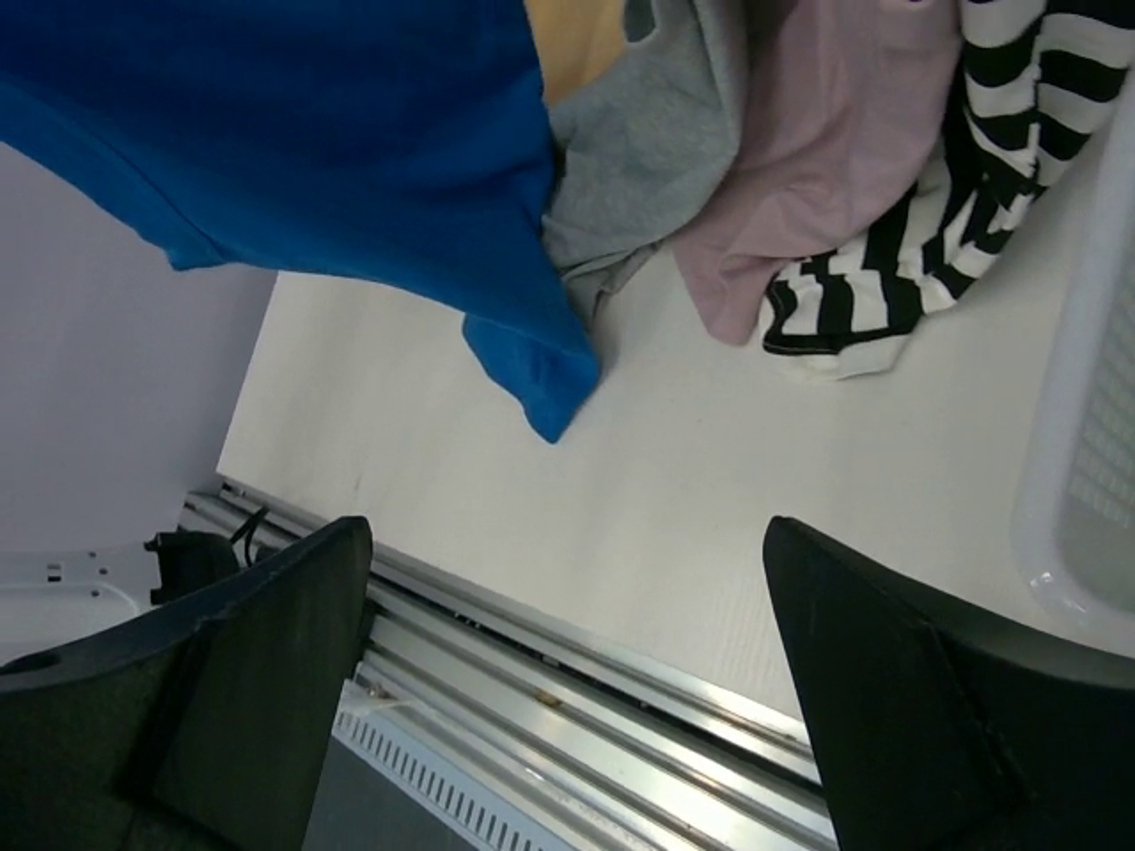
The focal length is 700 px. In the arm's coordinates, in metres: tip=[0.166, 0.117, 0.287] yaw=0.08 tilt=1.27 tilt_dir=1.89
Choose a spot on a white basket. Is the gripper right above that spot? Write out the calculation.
White basket: pixel (1073, 523)
Where the gripper would land: (889, 601)
Error right in the image ~ 0.088 m
Error up in the image ~ 0.017 m
Image right, in the arm's axes = (cos(yaw), sin(yaw)) = (cos(0.08), sin(0.08)) = (0.997, 0.080)
Image up, in the arm's axes = (-sin(yaw), cos(yaw)) = (-0.080, 0.997)
Move = error right * image right + error up * image up = 0.088 * (0.997, 0.080) + 0.017 * (-0.080, 0.997) = (0.086, 0.024) m
Goal = tip + move = (0.166, 0.117) + (0.086, 0.024) = (0.252, 0.141) m
Length of the move = sqrt(0.086**2 + 0.024**2) = 0.089 m
Lined up (within 0.02 m)? 0.089 >= 0.02, so no
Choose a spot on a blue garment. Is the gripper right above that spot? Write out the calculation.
Blue garment: pixel (399, 176)
Where the gripper would land: (889, 601)
Error right in the image ~ -0.207 m
Error up in the image ~ 0.255 m
Image right, in the arm's axes = (cos(yaw), sin(yaw)) = (cos(0.08), sin(0.08)) = (0.997, 0.080)
Image up, in the arm's axes = (-sin(yaw), cos(yaw)) = (-0.080, 0.997)
Move = error right * image right + error up * image up = -0.207 * (0.997, 0.080) + 0.255 * (-0.080, 0.997) = (-0.227, 0.238) m
Goal = tip + move = (0.166, 0.117) + (-0.227, 0.238) = (-0.061, 0.355) m
Length of the move = sqrt((-0.227)**2 + 0.238**2) = 0.329 m
Lined up (within 0.02 m)? 0.329 >= 0.02, so no
